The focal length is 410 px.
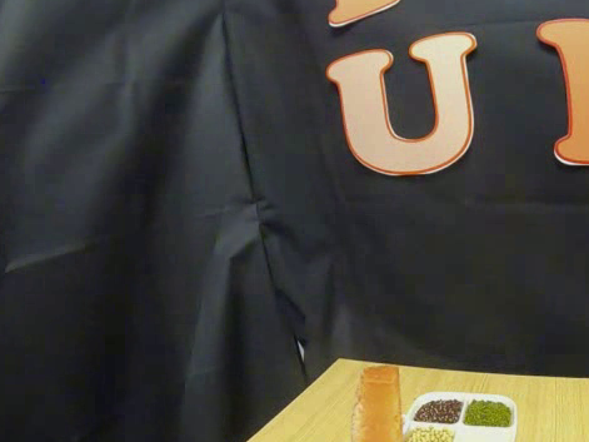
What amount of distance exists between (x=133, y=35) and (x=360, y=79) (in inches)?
21.63

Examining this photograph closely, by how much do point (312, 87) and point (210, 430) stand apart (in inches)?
36.64

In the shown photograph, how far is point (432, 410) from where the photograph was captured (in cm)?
49.8

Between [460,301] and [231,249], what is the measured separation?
523 mm

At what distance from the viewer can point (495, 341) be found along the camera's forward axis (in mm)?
715

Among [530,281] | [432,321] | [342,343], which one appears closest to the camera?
[530,281]

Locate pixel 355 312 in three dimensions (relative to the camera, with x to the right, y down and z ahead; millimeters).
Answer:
(145, 250, 954)

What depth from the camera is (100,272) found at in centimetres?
71.6

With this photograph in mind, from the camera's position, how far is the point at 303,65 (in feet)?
3.135

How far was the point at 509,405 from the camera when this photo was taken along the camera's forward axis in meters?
0.467

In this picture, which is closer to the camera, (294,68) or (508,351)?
(508,351)

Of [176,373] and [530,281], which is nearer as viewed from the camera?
[530,281]

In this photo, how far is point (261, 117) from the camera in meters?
1.016

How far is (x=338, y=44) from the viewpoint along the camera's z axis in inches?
34.62

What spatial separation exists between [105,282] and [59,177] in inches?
9.70

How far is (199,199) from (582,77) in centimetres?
81.0

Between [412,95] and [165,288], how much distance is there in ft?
2.182

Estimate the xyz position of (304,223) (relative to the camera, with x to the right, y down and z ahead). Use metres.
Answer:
(0.024, 0.006, 0.995)

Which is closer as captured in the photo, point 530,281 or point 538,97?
point 538,97

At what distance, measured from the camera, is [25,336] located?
575mm

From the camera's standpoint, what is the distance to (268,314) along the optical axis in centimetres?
97.7

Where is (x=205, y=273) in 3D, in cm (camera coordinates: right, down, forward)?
(-19.8, 12.5, 88.7)

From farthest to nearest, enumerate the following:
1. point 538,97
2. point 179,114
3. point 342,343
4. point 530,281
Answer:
point 342,343, point 179,114, point 530,281, point 538,97
